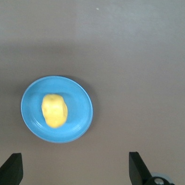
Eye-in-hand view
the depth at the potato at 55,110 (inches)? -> Somewhere near 18.0 in.
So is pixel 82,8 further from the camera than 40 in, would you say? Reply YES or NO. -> NO
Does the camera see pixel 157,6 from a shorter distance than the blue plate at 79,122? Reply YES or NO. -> YES
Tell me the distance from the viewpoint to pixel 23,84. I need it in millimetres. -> The camera is 492 mm from pixel 23,84.
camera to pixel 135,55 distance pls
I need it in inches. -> Around 18.3 in.
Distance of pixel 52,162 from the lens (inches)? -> Approximately 22.4 in.
